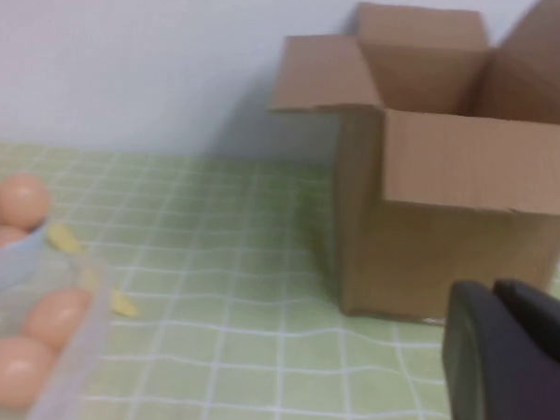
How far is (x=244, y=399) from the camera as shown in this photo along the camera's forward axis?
14.87 inches

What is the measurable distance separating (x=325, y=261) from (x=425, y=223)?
0.474 feet

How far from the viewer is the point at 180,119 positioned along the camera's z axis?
74.9 cm

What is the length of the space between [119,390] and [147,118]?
0.452 meters

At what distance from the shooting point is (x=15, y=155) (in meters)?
0.741

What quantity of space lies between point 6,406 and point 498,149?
34.3cm

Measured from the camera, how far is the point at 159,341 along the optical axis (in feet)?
1.386

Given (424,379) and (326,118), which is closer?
(424,379)

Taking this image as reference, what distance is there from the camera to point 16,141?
0.784 meters

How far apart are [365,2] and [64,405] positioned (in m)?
0.535

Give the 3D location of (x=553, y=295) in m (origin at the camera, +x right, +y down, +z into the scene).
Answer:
(0.246, 0.077, 0.515)

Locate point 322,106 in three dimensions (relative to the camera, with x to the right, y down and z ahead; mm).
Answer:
(29, -70, 383)

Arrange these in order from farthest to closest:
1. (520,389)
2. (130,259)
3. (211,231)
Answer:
1. (211,231)
2. (130,259)
3. (520,389)

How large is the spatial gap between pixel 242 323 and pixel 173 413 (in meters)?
0.099

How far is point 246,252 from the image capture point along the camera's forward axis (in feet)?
1.769

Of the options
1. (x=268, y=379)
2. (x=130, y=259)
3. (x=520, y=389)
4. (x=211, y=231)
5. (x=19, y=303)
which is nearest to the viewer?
(x=520, y=389)

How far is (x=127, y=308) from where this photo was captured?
450 millimetres

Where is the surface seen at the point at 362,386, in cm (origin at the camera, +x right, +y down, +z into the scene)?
(5.7, 12.3, 39.4)

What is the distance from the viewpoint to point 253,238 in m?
0.564

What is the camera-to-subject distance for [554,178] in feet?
1.133

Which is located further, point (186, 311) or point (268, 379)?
point (186, 311)

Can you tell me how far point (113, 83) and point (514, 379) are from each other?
0.725 meters

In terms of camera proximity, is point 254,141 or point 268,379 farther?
point 254,141
